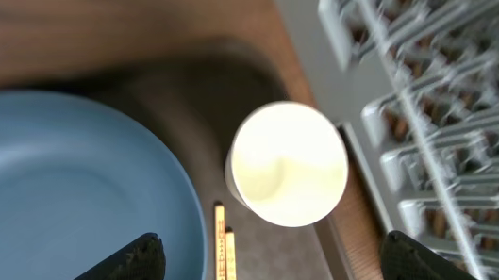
[INFO] the light blue bowl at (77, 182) distance (gripper tips) (centimetres): 19
